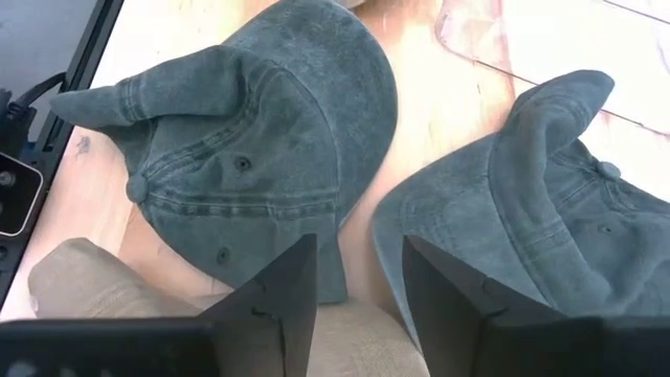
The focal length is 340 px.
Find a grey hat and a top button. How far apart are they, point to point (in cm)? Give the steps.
Grey hat: at (529, 208), depth ≈ 19.5 cm
Top button: at (136, 187), depth ≈ 19.8 cm
Difference across the image ≈ 22.9 cm
Depth difference = 19.8 - 19.5 = 0.3 cm
Distance = √(difference across the image² + depth difference²) = √(22.9² + 0.3²) = 22.9 cm
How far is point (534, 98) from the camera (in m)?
0.22
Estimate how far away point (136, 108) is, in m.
0.20
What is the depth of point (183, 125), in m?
0.21
